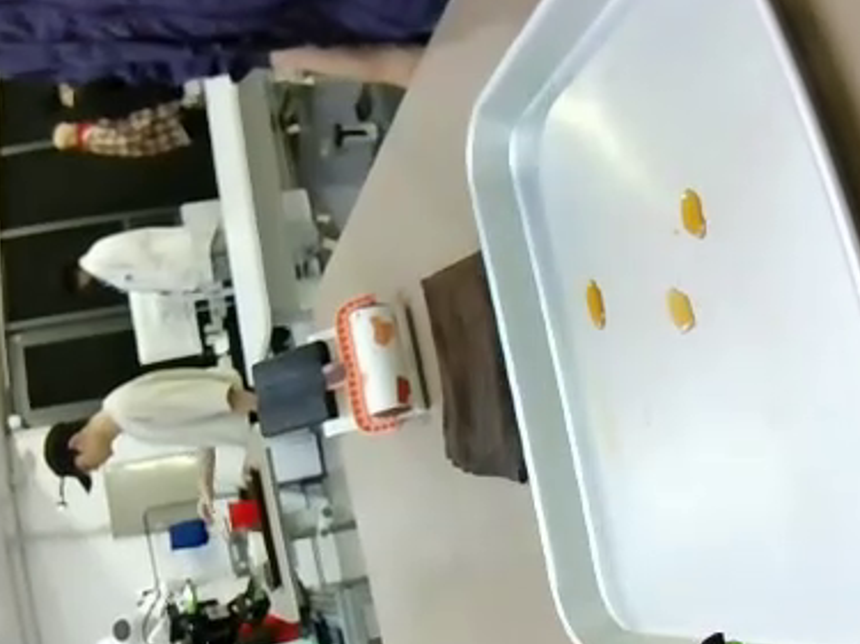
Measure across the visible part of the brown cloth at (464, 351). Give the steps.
True size ≈ 17.1 cm
Edges: (448, 269), (490, 476)
Size in pixels = √((490 - 448)² + (476 - 269)²) = 211 px
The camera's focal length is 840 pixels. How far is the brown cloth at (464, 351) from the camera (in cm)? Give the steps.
Distance = focal length × true size / size in pixels = 840 × 17.1 / 211 = 68.1 cm
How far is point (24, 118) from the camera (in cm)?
522.4
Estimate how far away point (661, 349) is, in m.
0.412
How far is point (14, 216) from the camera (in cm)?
543.2
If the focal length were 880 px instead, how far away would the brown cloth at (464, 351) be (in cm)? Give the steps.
Distance = focal length × true size / size in pixels = 880 × 17.1 / 211 = 71.3 cm
